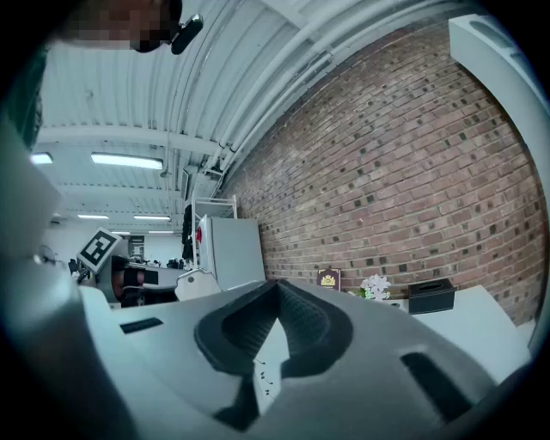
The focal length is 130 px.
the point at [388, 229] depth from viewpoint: 22 inches
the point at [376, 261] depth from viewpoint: 24 inches
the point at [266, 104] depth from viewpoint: 41 inches
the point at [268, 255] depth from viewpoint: 53 inches
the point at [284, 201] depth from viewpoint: 47 inches
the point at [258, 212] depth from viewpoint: 60 inches
